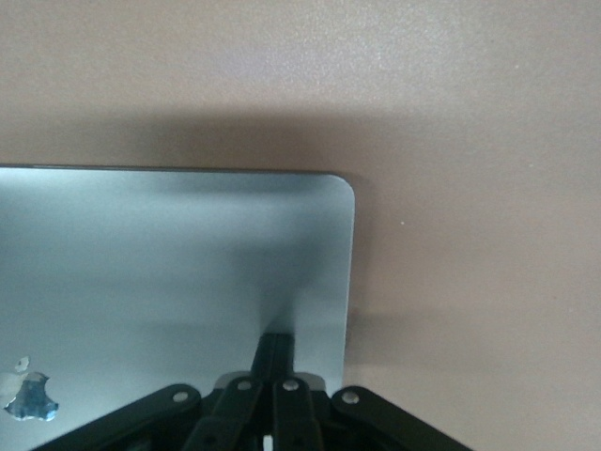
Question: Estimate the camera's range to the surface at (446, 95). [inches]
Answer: About 5.2 inches

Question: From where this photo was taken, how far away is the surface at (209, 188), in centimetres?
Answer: About 13.9 centimetres

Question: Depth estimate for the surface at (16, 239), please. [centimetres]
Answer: About 14.8 centimetres

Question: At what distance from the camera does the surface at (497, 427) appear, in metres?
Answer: About 0.183 metres

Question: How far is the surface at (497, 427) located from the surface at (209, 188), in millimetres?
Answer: About 184 millimetres

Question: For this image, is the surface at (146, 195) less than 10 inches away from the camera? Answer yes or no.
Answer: Yes

